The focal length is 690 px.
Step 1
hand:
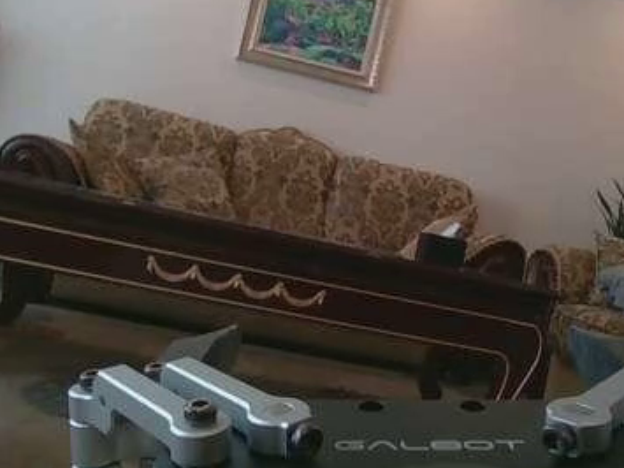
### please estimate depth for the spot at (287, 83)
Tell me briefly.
Around 3.9 metres.

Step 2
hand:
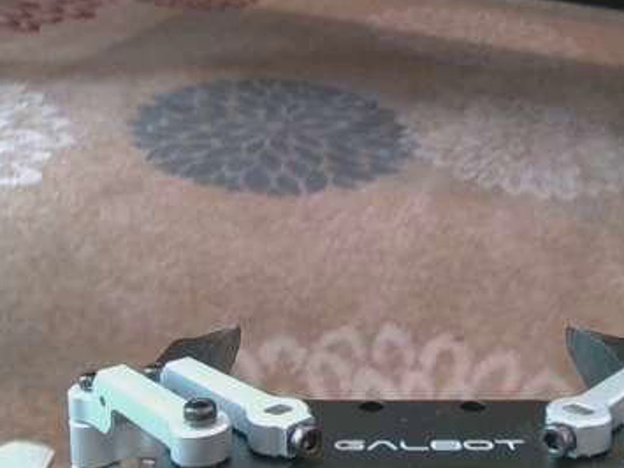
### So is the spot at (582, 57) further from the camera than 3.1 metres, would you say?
no

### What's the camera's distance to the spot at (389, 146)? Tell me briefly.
It's about 0.9 metres away.

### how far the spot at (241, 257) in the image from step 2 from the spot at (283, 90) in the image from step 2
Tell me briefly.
Approximately 0.4 metres.

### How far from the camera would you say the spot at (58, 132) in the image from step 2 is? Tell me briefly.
About 0.9 metres from the camera.

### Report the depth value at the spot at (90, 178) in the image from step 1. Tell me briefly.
About 2.9 metres from the camera.

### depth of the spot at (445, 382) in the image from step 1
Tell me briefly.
Close to 2.9 metres.

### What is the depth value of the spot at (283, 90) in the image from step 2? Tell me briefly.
Looks like 1.0 metres.

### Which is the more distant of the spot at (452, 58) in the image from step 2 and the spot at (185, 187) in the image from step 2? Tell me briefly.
The spot at (452, 58) in the image from step 2 is the farther one.

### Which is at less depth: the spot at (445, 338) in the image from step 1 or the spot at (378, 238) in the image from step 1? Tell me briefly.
The spot at (445, 338) in the image from step 1 is nearer the lens.

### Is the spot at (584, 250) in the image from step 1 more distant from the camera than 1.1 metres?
yes

